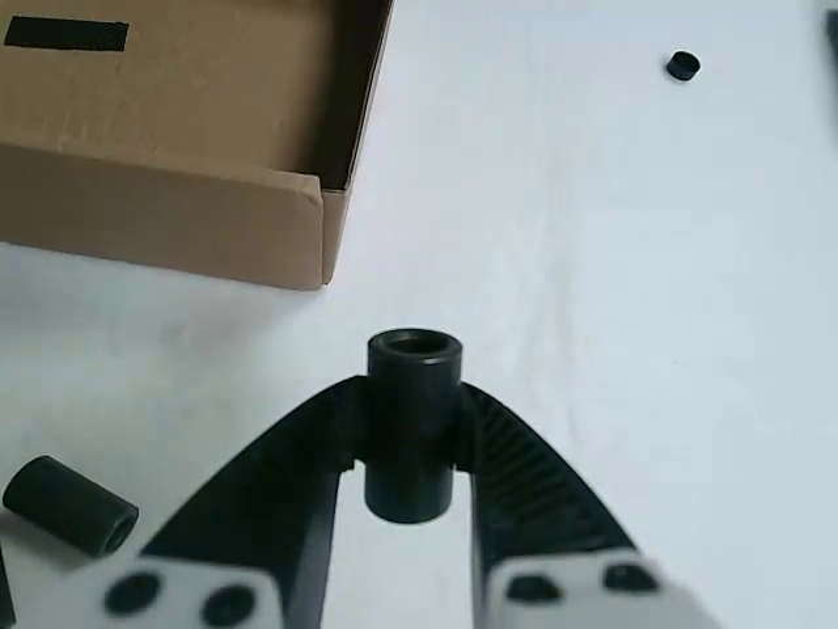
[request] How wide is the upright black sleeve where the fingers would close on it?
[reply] 0.020 metres
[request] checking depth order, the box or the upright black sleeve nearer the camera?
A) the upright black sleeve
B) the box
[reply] A) the upright black sleeve
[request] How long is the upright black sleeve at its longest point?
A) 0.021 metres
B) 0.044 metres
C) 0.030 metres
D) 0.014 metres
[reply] B) 0.044 metres
